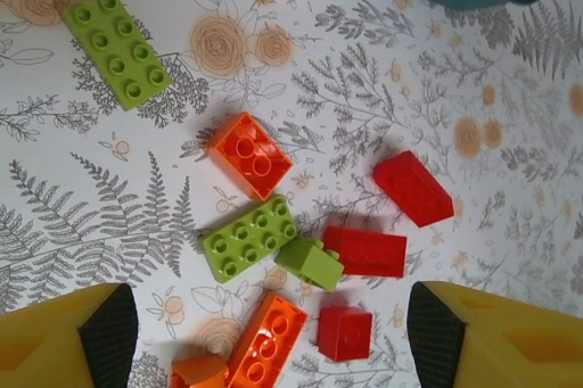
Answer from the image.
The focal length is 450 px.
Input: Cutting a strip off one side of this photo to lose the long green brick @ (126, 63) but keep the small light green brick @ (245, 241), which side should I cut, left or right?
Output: left
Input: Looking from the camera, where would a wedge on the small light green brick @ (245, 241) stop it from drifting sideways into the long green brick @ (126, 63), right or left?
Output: left
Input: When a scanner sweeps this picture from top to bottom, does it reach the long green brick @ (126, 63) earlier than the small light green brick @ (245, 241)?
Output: yes
